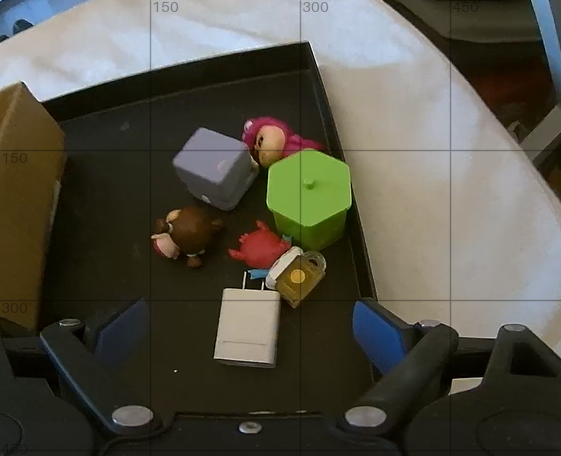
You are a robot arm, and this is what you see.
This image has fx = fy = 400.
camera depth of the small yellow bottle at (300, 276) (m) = 0.225
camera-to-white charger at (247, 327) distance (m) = 0.215
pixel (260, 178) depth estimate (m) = 0.285
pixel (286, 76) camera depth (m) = 0.340
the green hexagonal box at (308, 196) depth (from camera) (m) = 0.224
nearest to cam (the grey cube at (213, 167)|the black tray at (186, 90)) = grey cube
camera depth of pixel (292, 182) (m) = 0.230
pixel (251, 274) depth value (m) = 0.232
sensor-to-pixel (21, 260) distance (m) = 0.220
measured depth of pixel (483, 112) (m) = 0.290
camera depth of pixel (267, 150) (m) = 0.266
